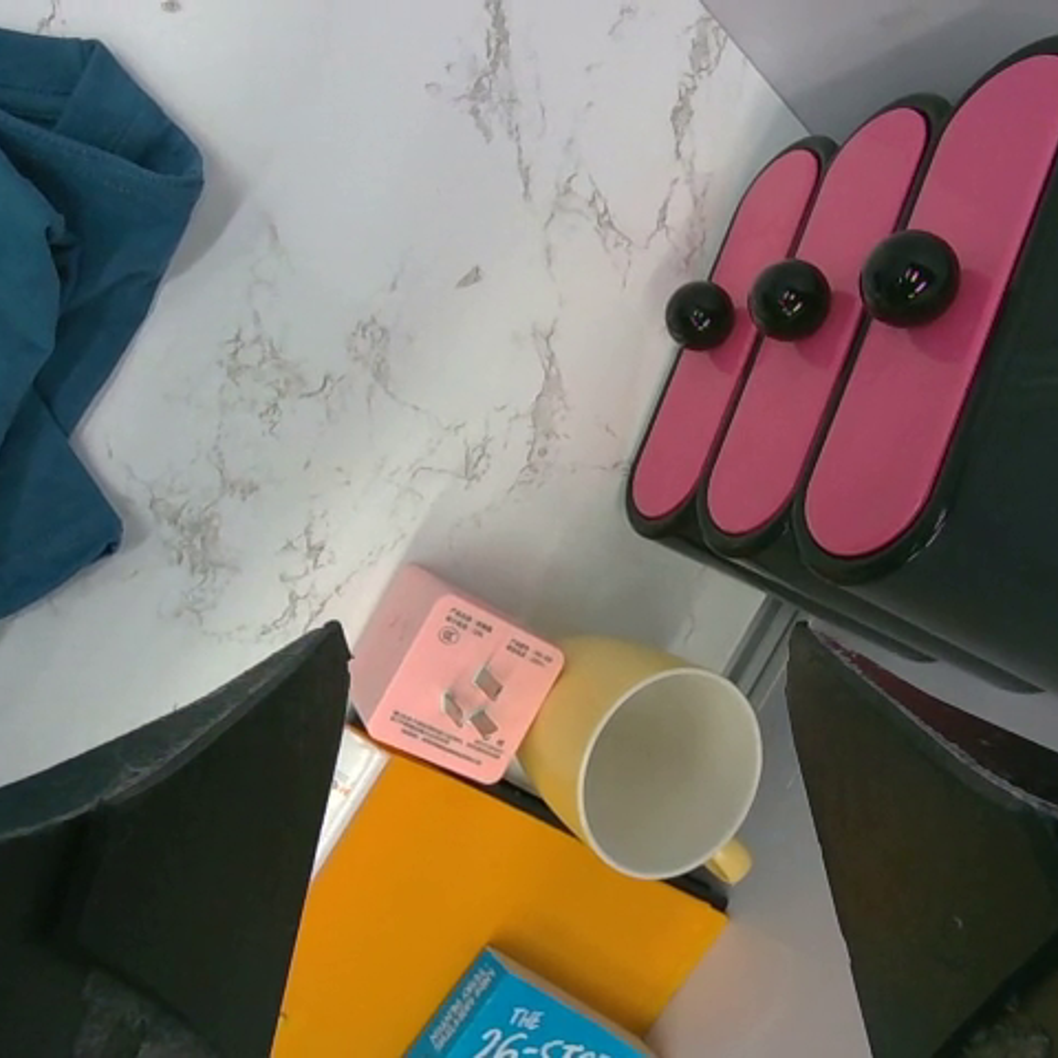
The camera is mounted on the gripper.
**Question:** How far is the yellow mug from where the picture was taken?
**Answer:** The yellow mug sits about 0.365 m away.

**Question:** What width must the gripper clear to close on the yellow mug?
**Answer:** 0.090 m, roughly.

